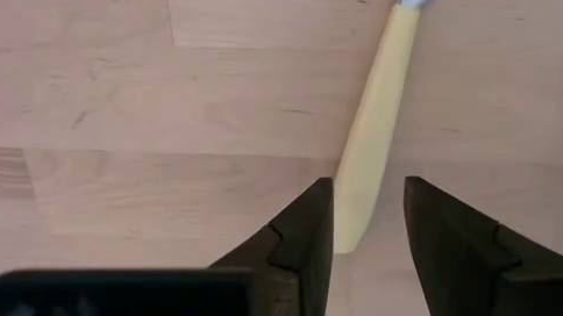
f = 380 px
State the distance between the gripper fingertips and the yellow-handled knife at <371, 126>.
6.0 cm

